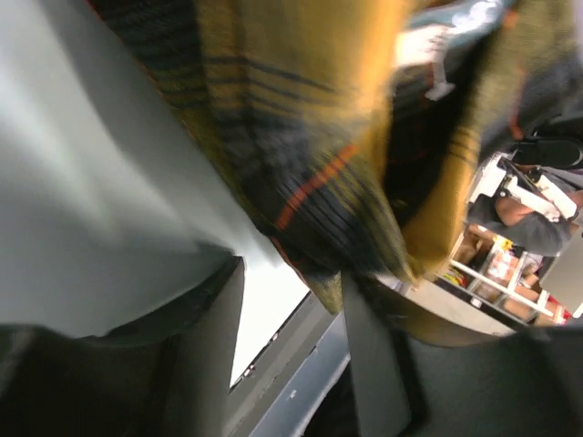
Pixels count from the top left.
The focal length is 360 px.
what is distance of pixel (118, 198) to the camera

Roughly 87mm.

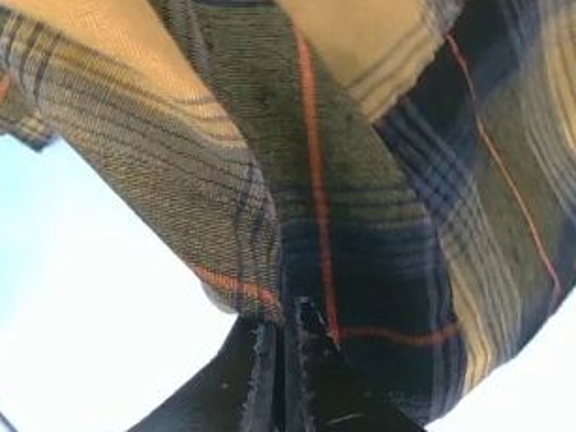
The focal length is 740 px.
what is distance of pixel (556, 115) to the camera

Roughly 230mm.

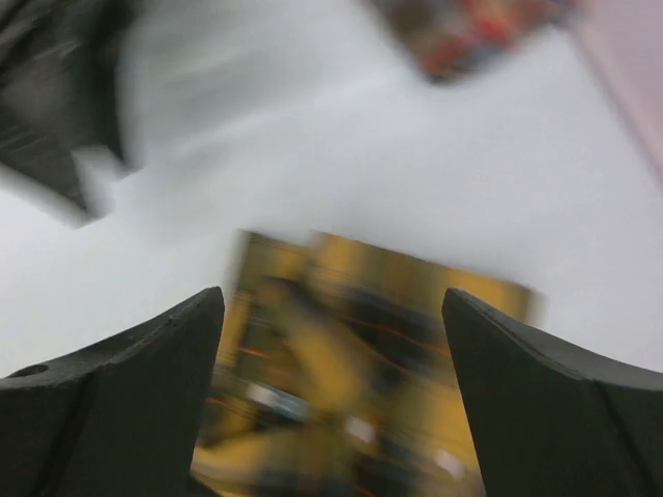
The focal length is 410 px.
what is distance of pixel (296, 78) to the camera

Roughly 426mm.

